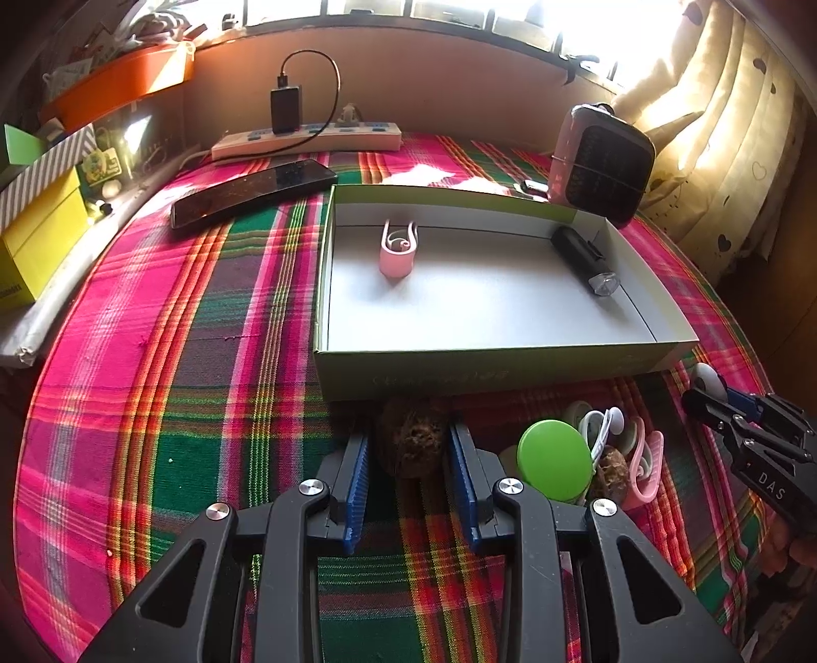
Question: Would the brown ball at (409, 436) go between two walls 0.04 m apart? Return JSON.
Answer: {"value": true}

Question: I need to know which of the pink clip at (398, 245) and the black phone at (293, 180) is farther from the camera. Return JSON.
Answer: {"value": "black phone"}

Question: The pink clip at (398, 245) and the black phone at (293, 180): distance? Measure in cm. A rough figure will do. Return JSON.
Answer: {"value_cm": 14}

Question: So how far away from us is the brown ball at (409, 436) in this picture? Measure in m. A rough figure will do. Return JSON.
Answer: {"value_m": 0.11}

